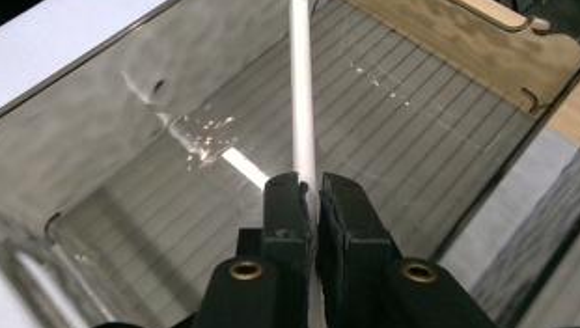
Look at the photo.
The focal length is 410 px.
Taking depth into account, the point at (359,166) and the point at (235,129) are 74 mm apart.
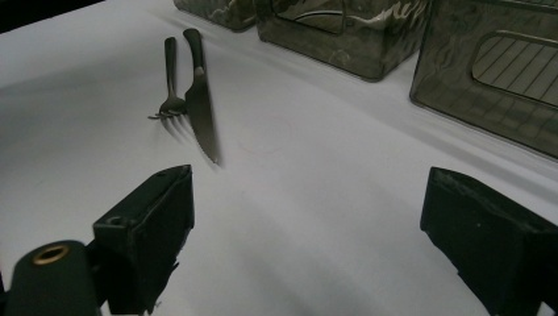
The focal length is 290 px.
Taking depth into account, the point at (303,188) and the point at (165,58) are 227 mm apart.
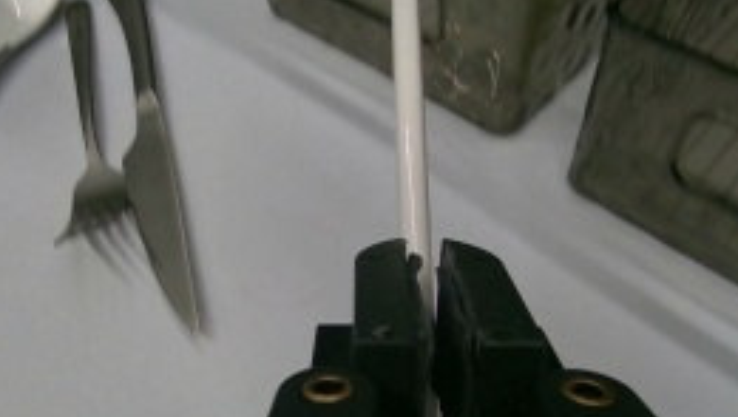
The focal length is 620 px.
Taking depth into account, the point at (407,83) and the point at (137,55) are 231 mm apart.
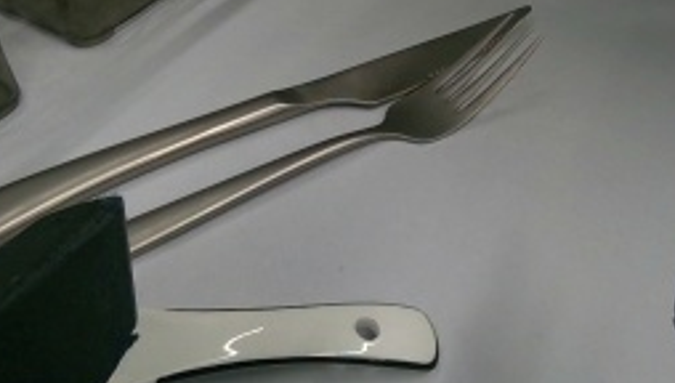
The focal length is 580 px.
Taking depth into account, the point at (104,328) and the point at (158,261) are 86 mm apart.
